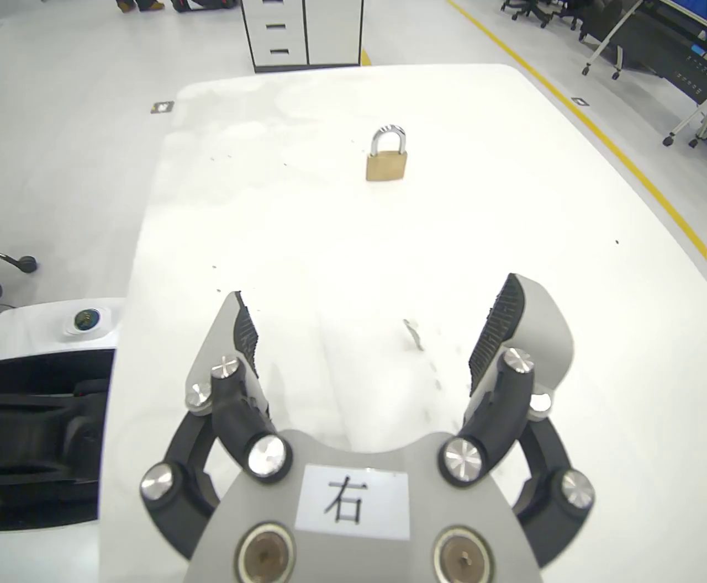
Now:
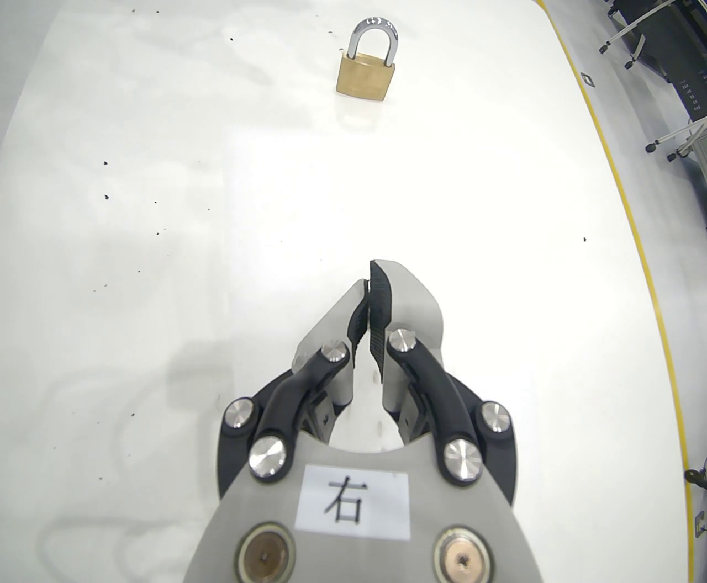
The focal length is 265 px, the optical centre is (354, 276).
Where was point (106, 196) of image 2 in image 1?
[218, 290]
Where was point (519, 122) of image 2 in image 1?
[521, 163]
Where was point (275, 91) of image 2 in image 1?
[323, 191]
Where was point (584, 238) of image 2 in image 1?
[616, 241]
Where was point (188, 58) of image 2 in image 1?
[257, 183]
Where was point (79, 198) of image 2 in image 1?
[197, 294]
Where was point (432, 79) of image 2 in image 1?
[437, 151]
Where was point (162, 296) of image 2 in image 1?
[268, 357]
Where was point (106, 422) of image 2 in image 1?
[235, 468]
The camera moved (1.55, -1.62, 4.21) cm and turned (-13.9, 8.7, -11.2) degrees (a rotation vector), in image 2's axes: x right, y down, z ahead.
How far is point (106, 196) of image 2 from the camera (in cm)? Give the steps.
Match in image 1: (218, 290)
Lens distortion: too large to triangulate
Depth by eye ≈ 17.1 cm
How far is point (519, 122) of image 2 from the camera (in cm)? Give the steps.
Match in image 1: (521, 163)
Lens distortion: small
Corrected for the turn = (521, 163) rotated by (13.9, -8.7, 11.2) degrees = (511, 126)
Parallax in x = 511 - 519 = -8 px, too small to triangulate
Depth by eye ≈ 28.2 cm
